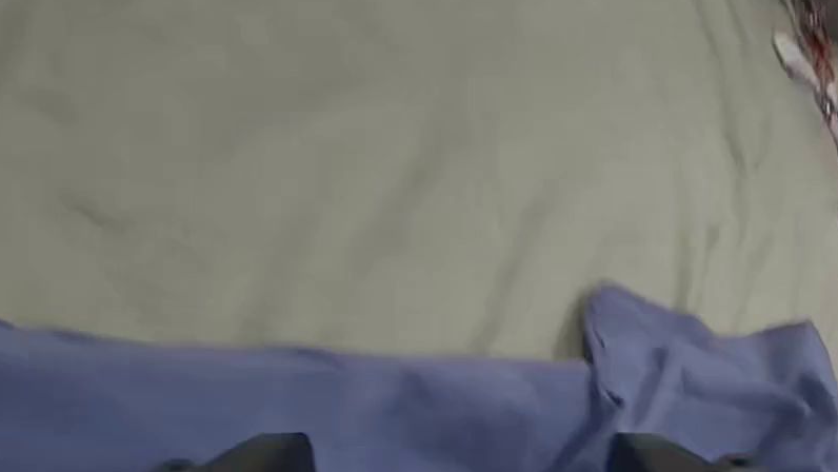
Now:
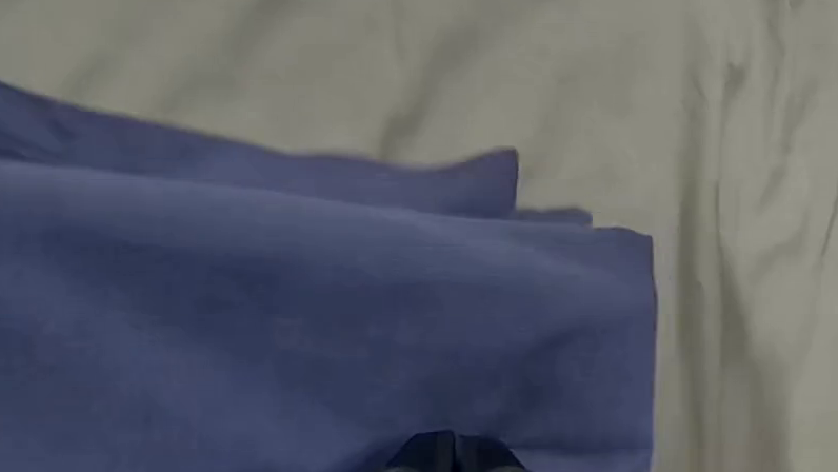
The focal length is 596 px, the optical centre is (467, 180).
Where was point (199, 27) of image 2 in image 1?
[371, 196]
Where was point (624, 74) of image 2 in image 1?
[638, 238]
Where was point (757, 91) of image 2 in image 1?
[727, 246]
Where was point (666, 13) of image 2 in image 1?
[665, 186]
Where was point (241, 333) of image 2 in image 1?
[437, 423]
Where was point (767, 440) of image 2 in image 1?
out of view
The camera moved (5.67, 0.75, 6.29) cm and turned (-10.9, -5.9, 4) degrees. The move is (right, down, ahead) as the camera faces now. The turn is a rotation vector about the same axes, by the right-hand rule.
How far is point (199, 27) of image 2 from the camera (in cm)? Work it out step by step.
In image 1: (371, 196)
Lens distortion: too large to triangulate
Depth ~ 14.2 cm
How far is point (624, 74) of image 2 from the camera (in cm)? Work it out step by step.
In image 1: (638, 238)
Lens distortion: small
Corrected for the turn = (638, 238) rotated by (10.9, 5.9, -4) degrees = (707, 110)
Shift in x = 707 - 624 = 83 px
Pixels from centre = 707 - 467 = 240 px
Depth = (focal length * move right - pixels from centre * move ahead) / shift = (596 * 5.67 - 240 * 6.29) / 83 = (3379.32 - 1509.6) / 83 = 1869.72 / 83 = 22.5 cm
